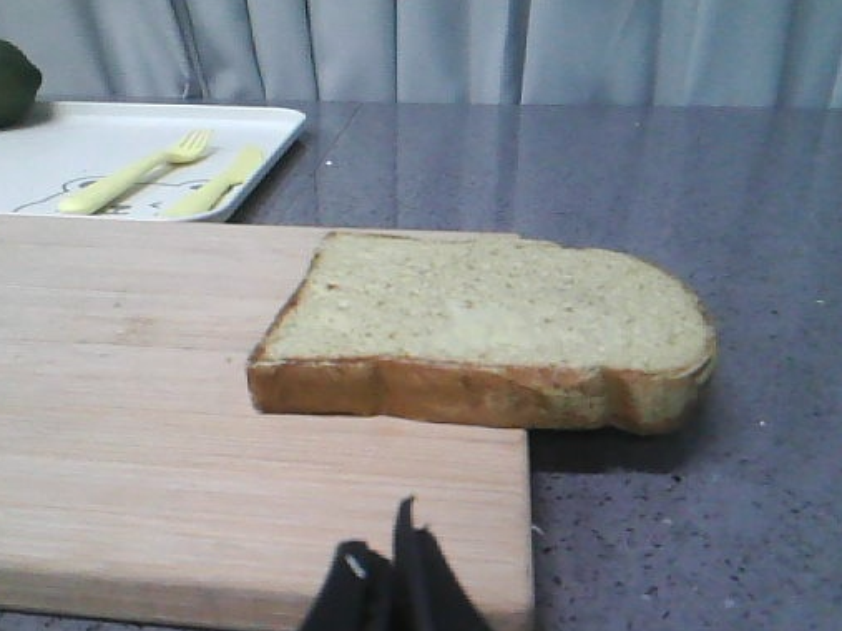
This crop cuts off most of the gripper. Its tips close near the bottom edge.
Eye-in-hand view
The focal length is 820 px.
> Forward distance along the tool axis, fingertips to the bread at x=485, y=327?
156 mm
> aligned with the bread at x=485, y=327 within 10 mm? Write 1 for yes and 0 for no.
0
